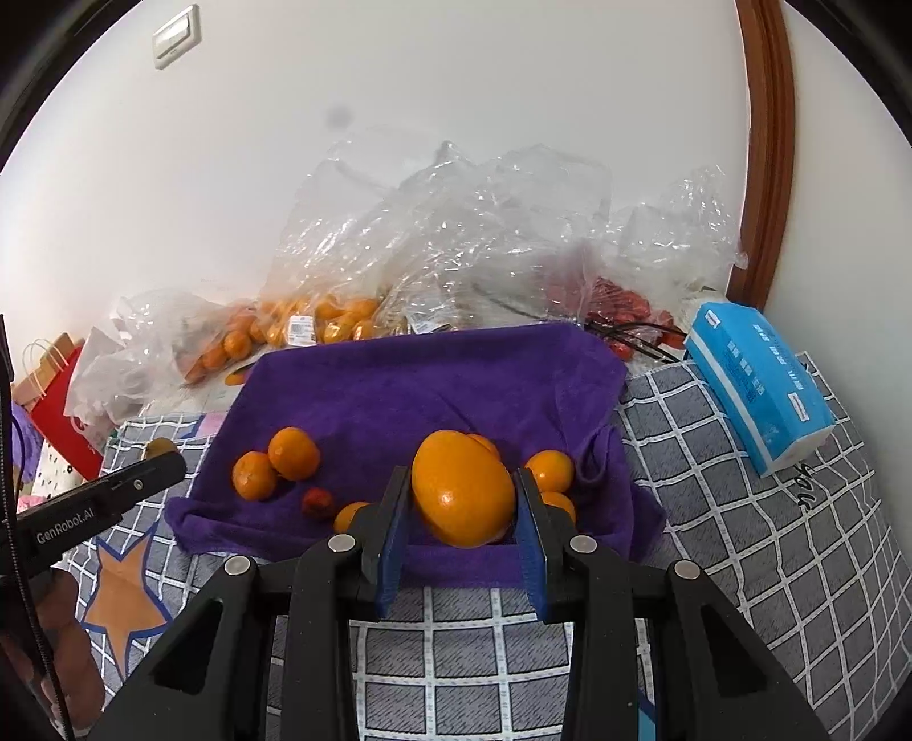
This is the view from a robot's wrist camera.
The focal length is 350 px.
From the camera's viewpoint, on which side of the large orange at pixel (463, 495) is the tissue pack not located: left or right?
A. right B. left
B.
If you set aside whichever of the large orange at pixel (463, 495) and the tissue pack is farther from the camera, is the large orange at pixel (463, 495) what remains?
A. no B. yes
B.
Using a heat-style depth colormap where near is light and far is dark, would the large orange at pixel (463, 495) or the tissue pack be the lighter patch? Pick the large orange at pixel (463, 495) or the tissue pack.
A. the large orange B. the tissue pack
A.
From the camera's angle, does the tissue pack head right if it's pushed away from the large orange at pixel (463, 495)?
A. no B. yes
B.
